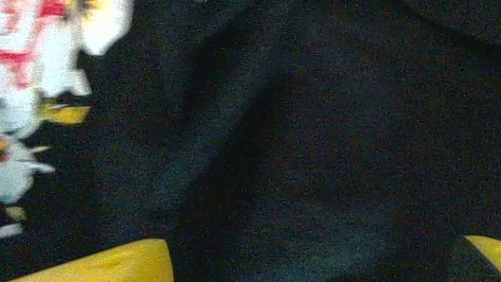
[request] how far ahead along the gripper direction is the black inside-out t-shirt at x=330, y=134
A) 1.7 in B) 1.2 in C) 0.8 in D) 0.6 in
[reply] A
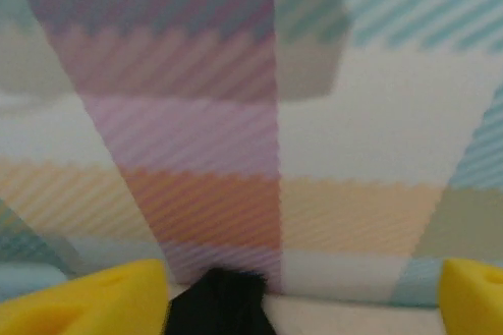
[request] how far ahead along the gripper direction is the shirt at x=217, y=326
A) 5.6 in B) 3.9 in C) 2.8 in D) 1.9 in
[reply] A
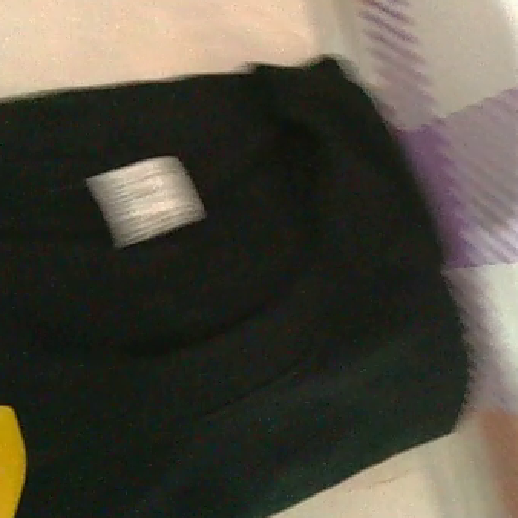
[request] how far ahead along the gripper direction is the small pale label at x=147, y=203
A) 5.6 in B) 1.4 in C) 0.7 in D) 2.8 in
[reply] A
